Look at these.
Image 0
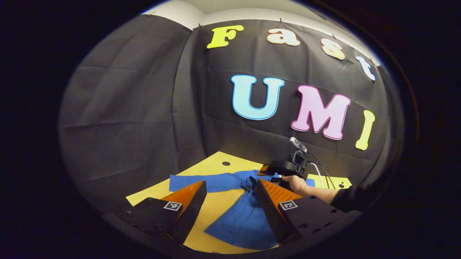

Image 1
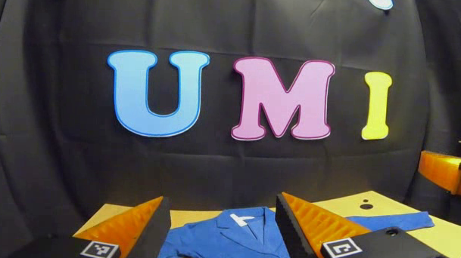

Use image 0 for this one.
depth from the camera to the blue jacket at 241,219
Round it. 11 in
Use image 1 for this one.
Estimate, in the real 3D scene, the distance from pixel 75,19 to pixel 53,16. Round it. 4 in
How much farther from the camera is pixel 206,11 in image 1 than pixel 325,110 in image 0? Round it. 9 in
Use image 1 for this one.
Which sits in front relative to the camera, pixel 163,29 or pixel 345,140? Pixel 163,29
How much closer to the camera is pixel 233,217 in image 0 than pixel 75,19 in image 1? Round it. 14 in
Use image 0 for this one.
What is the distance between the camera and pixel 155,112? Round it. 28 in
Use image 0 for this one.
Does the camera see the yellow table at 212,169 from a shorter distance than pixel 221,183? No
